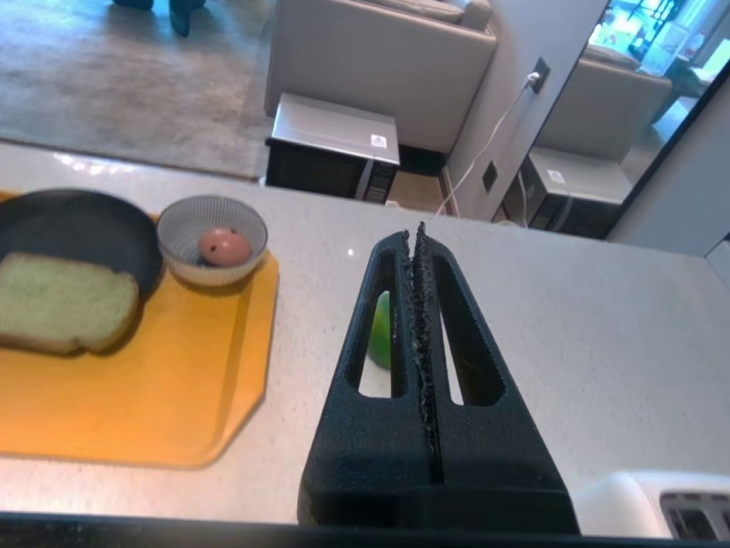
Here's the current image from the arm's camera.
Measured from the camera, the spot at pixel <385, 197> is 78.9 in away.
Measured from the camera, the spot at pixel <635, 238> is 42.7 in away.
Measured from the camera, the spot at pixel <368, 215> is 28.2 in away.
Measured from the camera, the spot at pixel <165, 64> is 95.7 in away.
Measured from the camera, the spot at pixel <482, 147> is 78.2 in away.
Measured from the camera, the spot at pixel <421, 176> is 95.9 in away.
